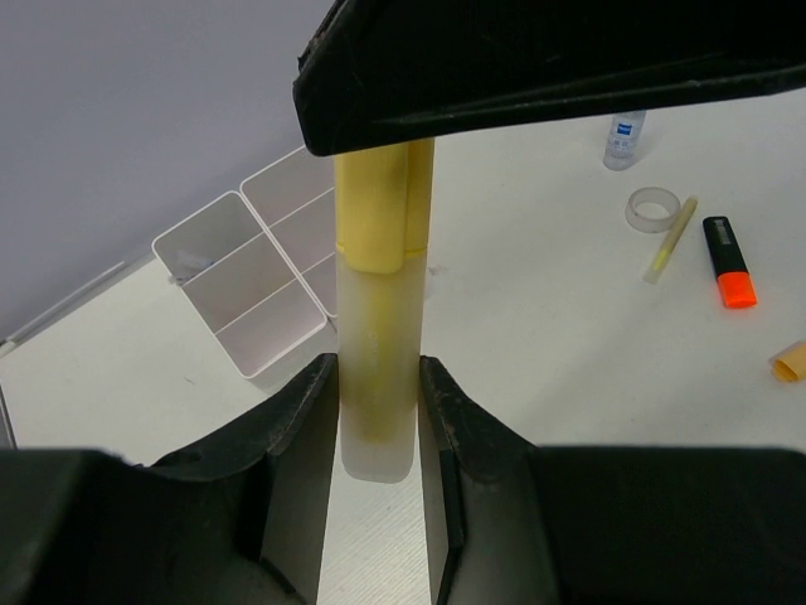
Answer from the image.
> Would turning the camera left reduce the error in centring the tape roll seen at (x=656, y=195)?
no
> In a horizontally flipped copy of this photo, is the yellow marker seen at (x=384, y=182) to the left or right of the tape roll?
right
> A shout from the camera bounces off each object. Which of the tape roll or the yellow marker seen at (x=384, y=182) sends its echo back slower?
the tape roll
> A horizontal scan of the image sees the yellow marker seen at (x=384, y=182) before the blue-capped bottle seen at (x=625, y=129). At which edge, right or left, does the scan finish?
right
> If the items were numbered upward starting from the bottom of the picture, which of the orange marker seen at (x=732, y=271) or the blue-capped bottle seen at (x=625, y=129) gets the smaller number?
the orange marker
